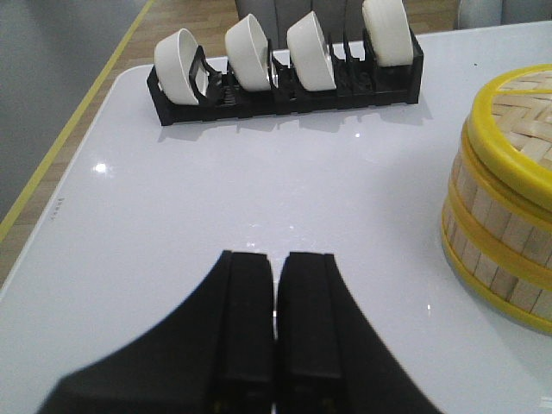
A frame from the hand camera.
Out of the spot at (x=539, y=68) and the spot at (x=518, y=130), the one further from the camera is the spot at (x=539, y=68).
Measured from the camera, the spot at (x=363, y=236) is 47 centimeters away.
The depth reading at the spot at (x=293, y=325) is 9 centimeters.
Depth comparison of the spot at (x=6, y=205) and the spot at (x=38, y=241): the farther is the spot at (x=6, y=205).
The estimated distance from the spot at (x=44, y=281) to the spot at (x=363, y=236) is 36 centimeters.
